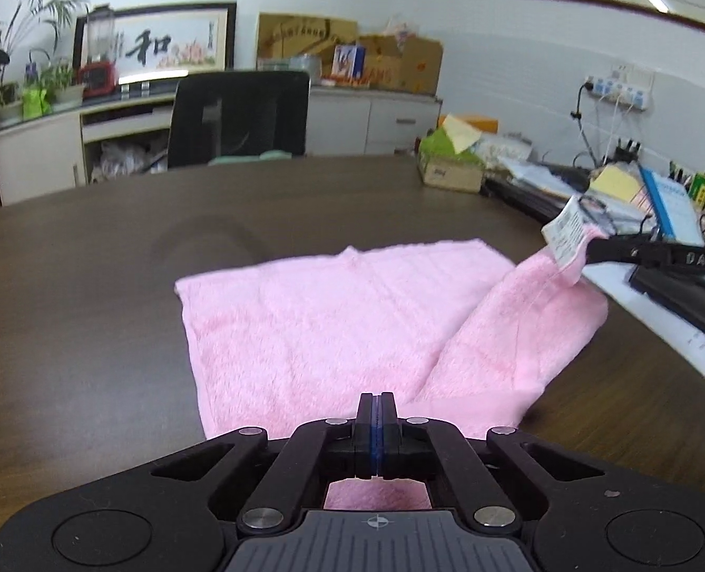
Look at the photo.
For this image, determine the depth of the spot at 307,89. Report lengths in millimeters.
About 1109 millimetres.
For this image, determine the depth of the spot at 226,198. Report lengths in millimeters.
About 495 millimetres.
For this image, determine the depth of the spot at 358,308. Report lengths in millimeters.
About 305 millimetres.
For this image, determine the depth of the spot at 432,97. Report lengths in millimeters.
About 1867 millimetres.
